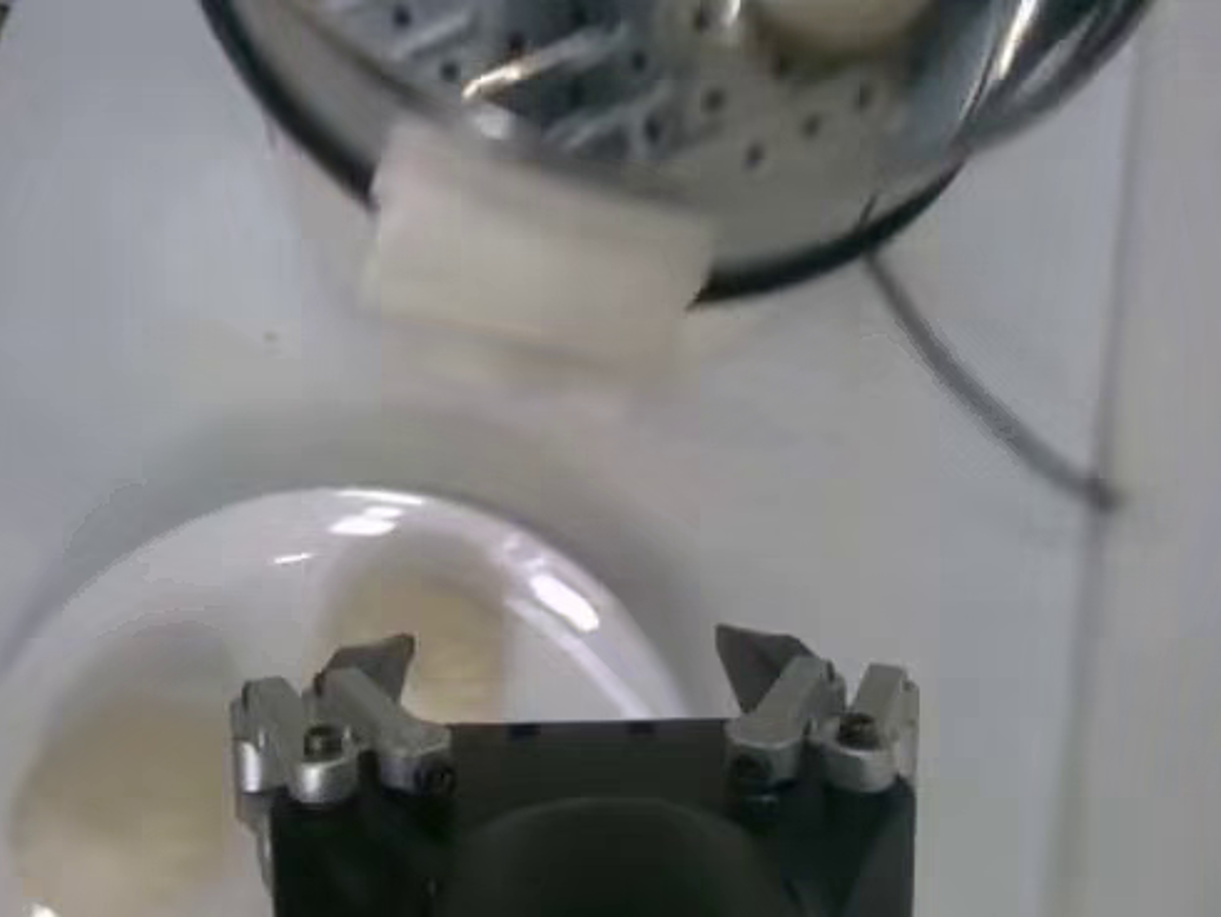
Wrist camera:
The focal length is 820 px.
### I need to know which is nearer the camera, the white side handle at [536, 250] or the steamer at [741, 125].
That's the white side handle.

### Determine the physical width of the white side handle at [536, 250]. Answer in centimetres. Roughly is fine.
Probably around 4 centimetres.

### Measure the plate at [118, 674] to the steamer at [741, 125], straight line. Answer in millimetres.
Approximately 318 millimetres.

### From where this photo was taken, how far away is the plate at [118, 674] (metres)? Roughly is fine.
Maybe 0.33 metres.

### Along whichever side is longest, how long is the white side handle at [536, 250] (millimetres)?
79 millimetres or so.

